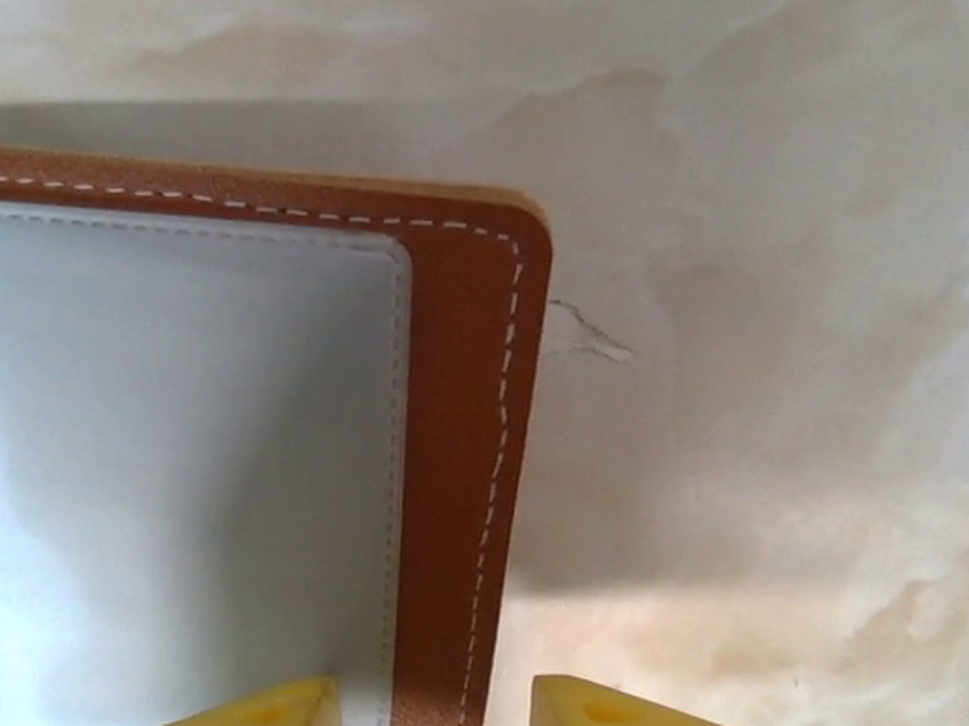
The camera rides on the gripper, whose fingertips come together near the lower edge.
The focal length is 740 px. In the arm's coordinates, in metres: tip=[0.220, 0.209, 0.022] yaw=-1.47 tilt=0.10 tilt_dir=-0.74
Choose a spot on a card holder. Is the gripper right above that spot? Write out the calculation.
Card holder: pixel (180, 425)
Going straight down, the gripper lands at: (434, 683)
Error right in the image ≈ -0.030 m
Error up in the image ≈ 0.036 m
Image right, in the arm's axes = (cos(yaw), sin(yaw)) = (cos(-1.47), sin(-1.47)) = (0.101, -0.995)
Image up, in the arm's axes = (-sin(yaw), cos(yaw)) = (0.995, 0.101)
Move = error right * image right + error up * image up = -0.030 * (0.101, -0.995) + 0.036 * (0.995, 0.101) = (0.033, 0.033) m
New position = tip + move = (0.220, 0.209) + (0.033, 0.033) = (0.253, 0.242) m
Distance to move = sqrt(0.033^2 + 0.033^2) = 0.047 m
Lined up (within 0.02 m)? 0.047 >= 0.02, so no
